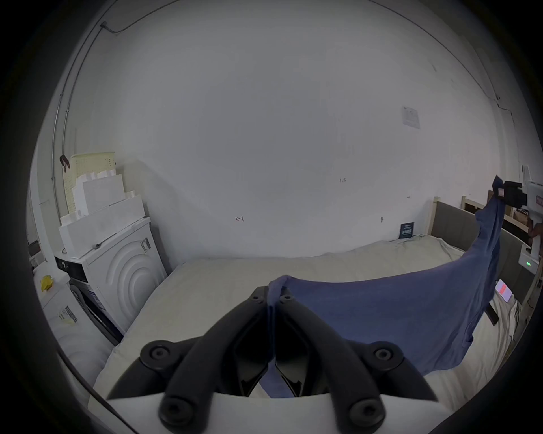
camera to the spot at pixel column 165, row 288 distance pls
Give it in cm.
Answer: 68.0
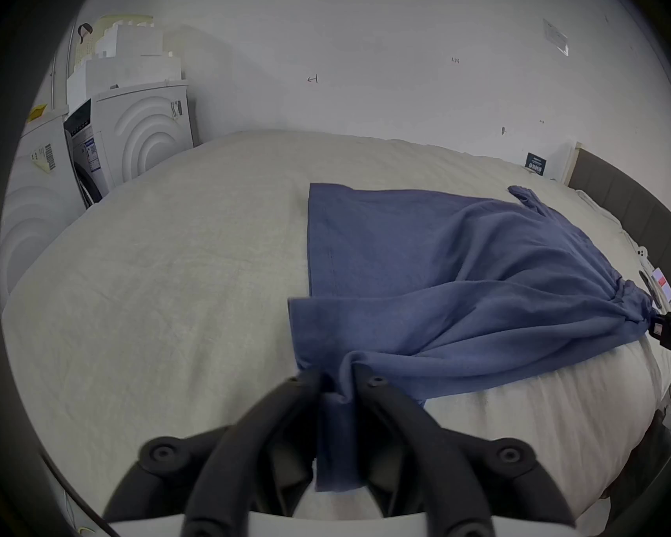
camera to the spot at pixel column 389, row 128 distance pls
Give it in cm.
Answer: 87.5
